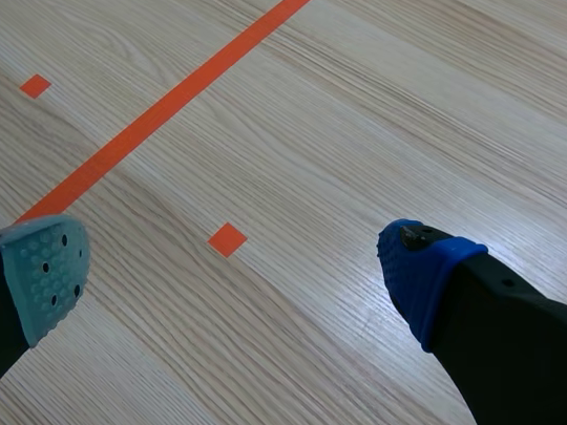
Looking through the camera, the spot at (186, 236) is about 28.6 centimetres away.
In this image, the depth of the spot at (3, 392) is roughly 23.6 centimetres.
Measured in 3D, the distance from the spot at (3, 392) to the spot at (186, 236) is 14.4 centimetres.
Of the two, the spot at (23, 169) and the spot at (297, 38), the one nearest the camera is the spot at (23, 169).
The estimated depth of the spot at (342, 294) from the camera is 27.1 centimetres.
As far as I can tell, the spot at (79, 39) is 37.0 centimetres from the camera.
